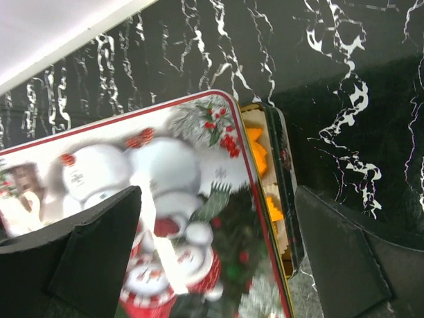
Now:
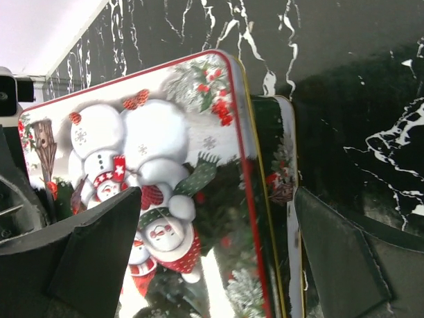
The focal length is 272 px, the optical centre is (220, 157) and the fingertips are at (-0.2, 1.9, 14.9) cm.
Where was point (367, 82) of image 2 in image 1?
[317, 102]
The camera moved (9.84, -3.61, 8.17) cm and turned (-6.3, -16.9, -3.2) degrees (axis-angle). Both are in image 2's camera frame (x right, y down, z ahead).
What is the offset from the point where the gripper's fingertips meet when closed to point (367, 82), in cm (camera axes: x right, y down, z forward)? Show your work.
In image 1: (317, 102)
Lens distortion: small
With the camera's turn undone = (317, 102) rotated by (6.3, 16.9, 3.2) degrees = (432, 66)
Shift in x = 432 − 367 = 65 px
Pixels from centre = 432 − 220 = 212 px
Depth = (focal length × move right − pixels from centre × move ahead) / shift = (272 × 9.84 − 212 × 8.17) / 65 = (2676.48 − 1732.04) / 65 = 944.44 / 65 = 14.5 cm
Right of the camera = (x − centre x) × depth / focal length = (367 − 220) × 14.5 / 272 = 7.8 cm
Down from the camera = (y − centre y) × depth / focal length = (82 − 157) × 14.5 / 272 = -4.0 cm
From the fingertips = (right, down, depth) − fingertips = (7.8, -4.0, 14.5) − (-0.2, 1.9, 14.9) = (8.0, -5.9, -0.4) cm
Would closing now pinch that exact spot? no
